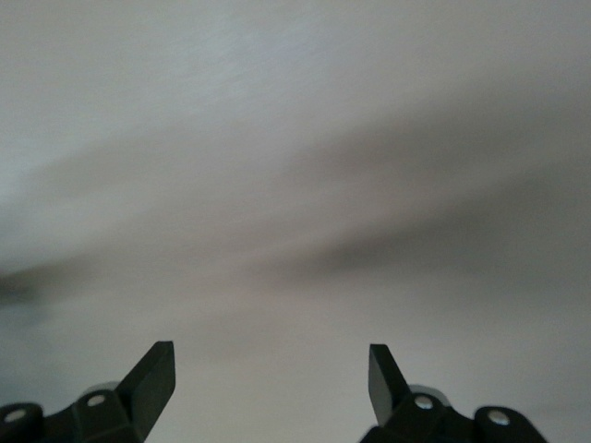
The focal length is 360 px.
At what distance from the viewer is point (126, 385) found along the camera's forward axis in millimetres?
117

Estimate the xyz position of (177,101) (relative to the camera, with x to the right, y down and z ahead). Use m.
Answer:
(-0.081, -0.082, 0.239)

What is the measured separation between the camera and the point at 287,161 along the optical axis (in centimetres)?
24.4

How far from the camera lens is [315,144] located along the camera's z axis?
23.8cm

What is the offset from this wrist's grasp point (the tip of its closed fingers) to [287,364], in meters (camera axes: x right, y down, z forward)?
(0.002, 0.060, 0.138)

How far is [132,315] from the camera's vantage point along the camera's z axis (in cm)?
30.4

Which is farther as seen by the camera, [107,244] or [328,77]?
[107,244]

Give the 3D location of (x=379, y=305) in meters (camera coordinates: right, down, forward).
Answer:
(0.063, 0.063, 0.273)

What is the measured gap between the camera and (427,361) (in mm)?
285

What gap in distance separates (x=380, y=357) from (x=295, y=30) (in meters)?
0.190

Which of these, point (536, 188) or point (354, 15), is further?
point (536, 188)

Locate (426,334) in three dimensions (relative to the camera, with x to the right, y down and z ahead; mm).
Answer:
(100, 87, 277)

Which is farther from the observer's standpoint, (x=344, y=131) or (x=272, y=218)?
(x=272, y=218)

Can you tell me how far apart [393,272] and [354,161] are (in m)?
0.088

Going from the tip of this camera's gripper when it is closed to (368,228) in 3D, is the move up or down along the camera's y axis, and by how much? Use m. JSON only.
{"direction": "up", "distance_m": 0.056}

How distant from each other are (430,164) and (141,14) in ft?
0.683

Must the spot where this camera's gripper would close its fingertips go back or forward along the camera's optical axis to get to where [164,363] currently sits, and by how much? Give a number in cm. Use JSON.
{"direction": "back", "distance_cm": 2.2}

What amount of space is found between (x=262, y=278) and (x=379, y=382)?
0.525 feet

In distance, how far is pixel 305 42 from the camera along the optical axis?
21.8 centimetres

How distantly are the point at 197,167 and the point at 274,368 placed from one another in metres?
0.180

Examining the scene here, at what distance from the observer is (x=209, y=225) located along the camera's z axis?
267 mm

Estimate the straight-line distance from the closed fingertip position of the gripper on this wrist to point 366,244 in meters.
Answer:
0.119

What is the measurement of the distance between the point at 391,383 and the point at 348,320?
0.541ft

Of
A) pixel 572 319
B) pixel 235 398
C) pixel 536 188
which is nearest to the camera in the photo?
pixel 536 188

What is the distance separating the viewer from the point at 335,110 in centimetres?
22.9

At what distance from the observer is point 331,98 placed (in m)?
0.227

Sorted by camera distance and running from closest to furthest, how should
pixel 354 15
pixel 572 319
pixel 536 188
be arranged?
pixel 354 15 → pixel 536 188 → pixel 572 319
